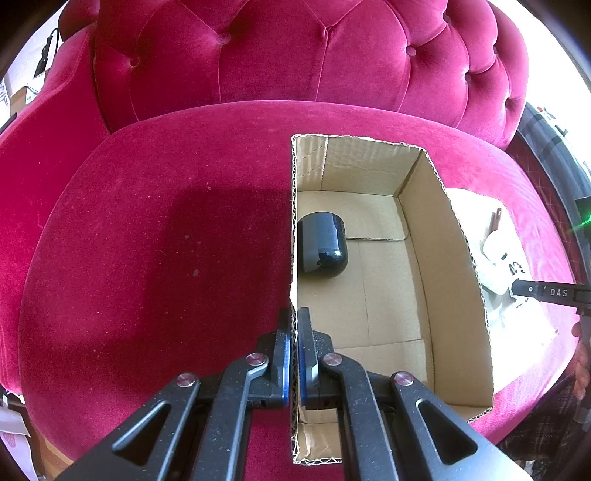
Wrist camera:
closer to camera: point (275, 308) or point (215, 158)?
point (275, 308)
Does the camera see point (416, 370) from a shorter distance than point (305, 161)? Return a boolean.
true
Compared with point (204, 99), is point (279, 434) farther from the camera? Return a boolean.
false
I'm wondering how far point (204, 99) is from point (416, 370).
46.7 centimetres
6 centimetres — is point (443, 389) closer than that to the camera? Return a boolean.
false
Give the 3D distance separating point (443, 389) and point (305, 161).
22.4 centimetres
